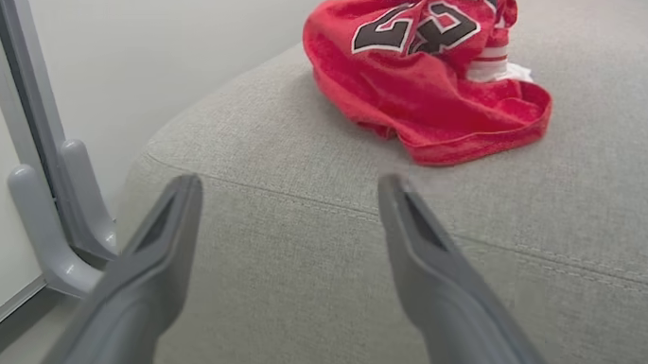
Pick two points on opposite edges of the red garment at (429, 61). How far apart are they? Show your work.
True size ≈ 14.4 cm
Edge pixels: (323, 92), (507, 39)
Apparent size = √((507 - 323)² + (92 - 39)²) = 191 px
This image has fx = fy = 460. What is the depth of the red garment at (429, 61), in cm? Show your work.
Distance = focal length · true size / apparent size = 460 · 14.4 / 191 = 34.7 cm
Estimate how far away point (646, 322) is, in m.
0.23
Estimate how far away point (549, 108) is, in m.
0.32
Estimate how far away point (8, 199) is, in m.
0.57
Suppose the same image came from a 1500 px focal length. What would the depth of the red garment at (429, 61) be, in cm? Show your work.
Distance = focal length · true size / apparent size = 1500 · 14.4 / 191 = 113.1 cm
